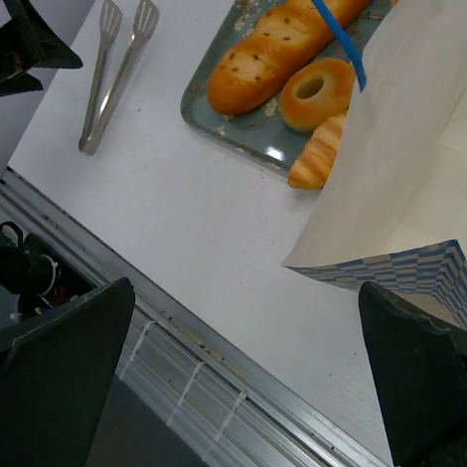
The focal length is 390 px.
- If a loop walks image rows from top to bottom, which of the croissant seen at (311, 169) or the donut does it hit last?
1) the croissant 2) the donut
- 1)
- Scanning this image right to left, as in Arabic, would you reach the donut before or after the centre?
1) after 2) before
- 2)
